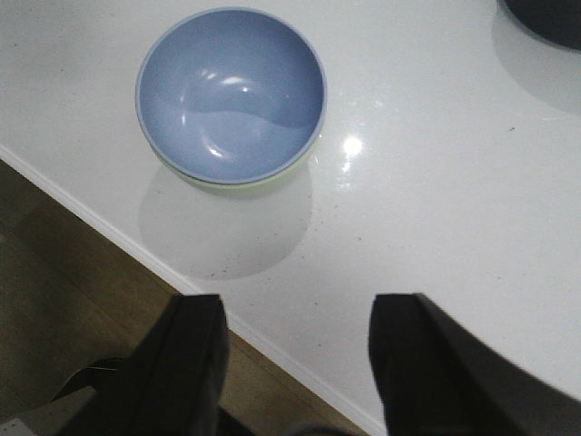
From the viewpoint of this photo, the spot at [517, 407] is 2.7 inches away.
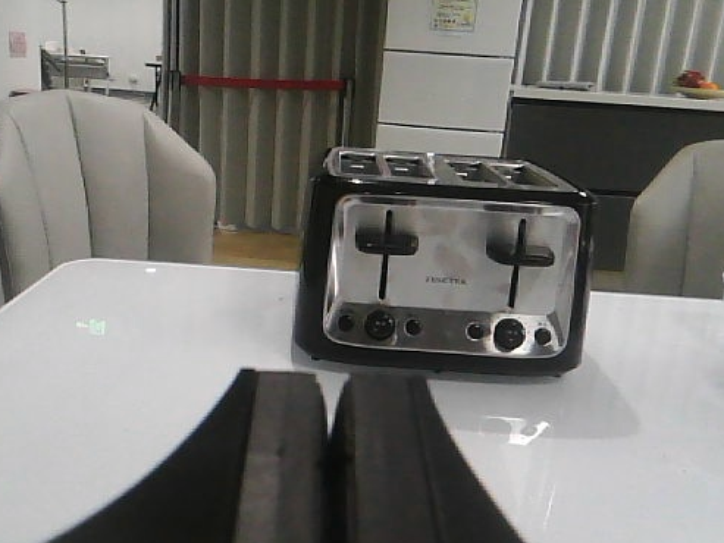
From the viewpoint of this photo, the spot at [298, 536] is 3.1 inches away.
